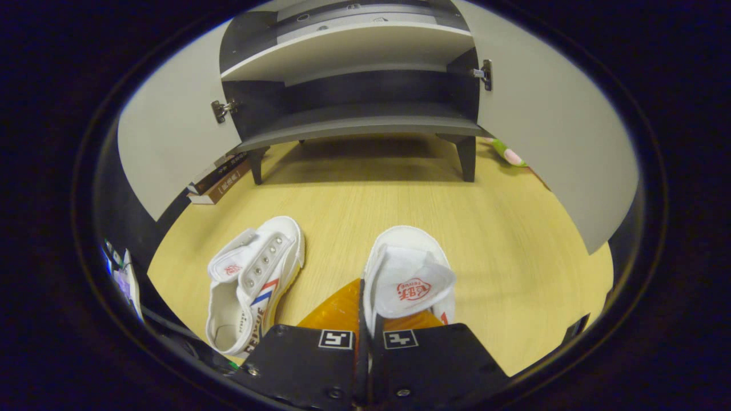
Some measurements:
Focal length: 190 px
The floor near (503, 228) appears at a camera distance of 21.7 cm.
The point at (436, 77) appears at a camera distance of 33.2 cm.
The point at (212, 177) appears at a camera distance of 34.8 cm.
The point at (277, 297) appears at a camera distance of 16.0 cm.
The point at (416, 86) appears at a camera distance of 36.8 cm.
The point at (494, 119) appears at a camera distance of 16.5 cm.
